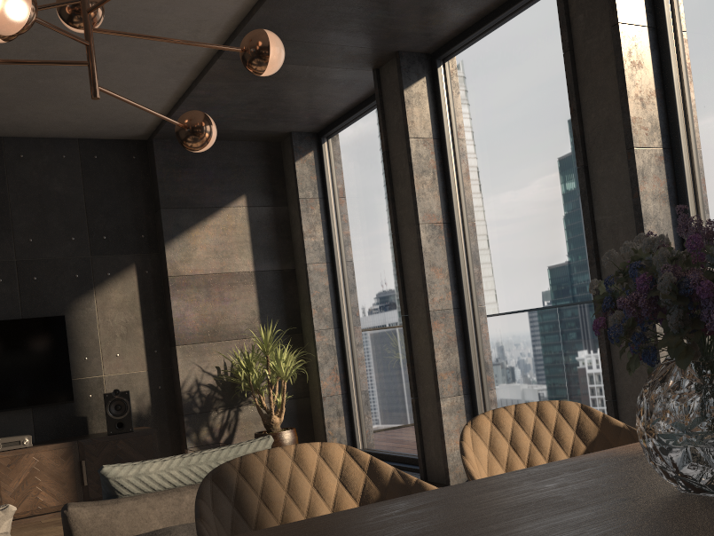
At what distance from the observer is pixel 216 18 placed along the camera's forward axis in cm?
480

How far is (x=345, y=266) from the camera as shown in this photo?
705cm

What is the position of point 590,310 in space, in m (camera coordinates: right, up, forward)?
(1.32, -0.24, 4.41)

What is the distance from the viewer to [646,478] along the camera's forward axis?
47.8 inches

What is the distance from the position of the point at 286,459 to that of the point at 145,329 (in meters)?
5.47

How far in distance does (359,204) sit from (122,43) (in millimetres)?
2437

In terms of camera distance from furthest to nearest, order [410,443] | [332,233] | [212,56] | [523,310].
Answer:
[332,233], [410,443], [212,56], [523,310]

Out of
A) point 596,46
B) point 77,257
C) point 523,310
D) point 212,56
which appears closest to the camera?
point 596,46

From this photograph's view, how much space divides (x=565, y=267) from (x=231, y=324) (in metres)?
3.42

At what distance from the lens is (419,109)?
18.1 feet

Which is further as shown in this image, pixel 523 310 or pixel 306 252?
pixel 306 252

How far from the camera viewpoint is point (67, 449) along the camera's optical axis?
5.93 metres

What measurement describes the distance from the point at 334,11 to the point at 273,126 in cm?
228

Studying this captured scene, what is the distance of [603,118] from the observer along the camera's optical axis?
12.8 ft

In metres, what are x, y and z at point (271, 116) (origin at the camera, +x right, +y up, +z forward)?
(-0.71, 1.26, 6.68)

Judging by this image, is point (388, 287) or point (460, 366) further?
point (388, 287)

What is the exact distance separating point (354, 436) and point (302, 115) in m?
2.84

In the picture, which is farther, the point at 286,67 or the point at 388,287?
the point at 388,287

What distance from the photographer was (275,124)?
22.7 ft

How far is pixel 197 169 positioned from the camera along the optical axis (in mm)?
7077

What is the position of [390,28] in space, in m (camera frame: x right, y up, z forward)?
(0.22, 1.52, 5.12)

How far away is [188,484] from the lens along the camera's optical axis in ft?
7.59

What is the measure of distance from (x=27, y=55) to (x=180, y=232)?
220 centimetres
